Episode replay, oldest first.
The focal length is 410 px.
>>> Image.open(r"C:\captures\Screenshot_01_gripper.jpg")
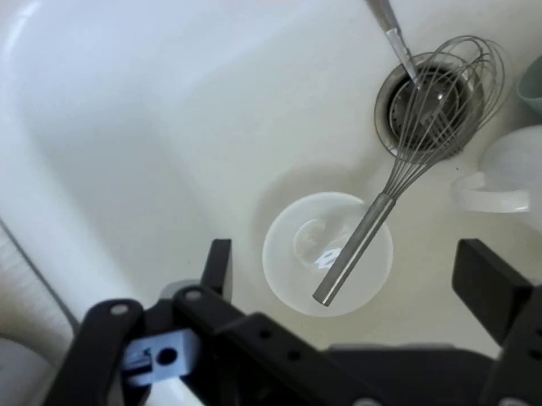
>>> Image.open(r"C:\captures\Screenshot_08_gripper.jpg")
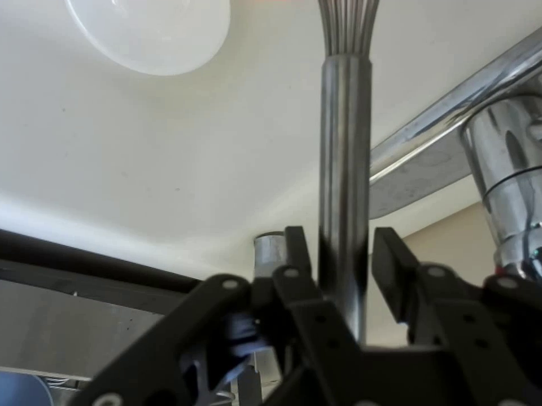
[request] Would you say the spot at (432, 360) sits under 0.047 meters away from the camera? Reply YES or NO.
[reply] NO
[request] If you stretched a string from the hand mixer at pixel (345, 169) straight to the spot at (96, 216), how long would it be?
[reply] 0.272 meters
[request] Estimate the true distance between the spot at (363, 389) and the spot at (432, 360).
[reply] About 0.027 meters apart.
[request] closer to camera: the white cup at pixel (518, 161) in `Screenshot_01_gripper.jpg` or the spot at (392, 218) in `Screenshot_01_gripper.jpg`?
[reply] The white cup at pixel (518, 161) in `Screenshot_01_gripper.jpg` is nearer the lens.
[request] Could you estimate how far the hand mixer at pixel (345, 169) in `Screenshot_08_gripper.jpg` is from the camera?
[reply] Depth: 0.159 meters.
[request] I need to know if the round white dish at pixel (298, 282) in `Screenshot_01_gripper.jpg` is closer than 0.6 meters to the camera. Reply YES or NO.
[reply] YES
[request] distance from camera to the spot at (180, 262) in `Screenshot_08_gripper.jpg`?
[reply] It's roughly 0.404 meters from the lens.
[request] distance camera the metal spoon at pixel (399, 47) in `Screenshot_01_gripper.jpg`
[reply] Its depth is about 0.403 meters.
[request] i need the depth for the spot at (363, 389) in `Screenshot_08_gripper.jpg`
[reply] The spot at (363, 389) in `Screenshot_08_gripper.jpg` sits about 0.074 meters away.
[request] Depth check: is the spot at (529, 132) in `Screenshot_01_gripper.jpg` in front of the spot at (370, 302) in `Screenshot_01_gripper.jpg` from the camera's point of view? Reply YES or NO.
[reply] YES
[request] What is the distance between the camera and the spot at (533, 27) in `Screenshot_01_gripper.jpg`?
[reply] 0.400 meters or so.
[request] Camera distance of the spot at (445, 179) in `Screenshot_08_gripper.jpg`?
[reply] The spot at (445, 179) in `Screenshot_08_gripper.jpg` sits about 0.279 meters away.
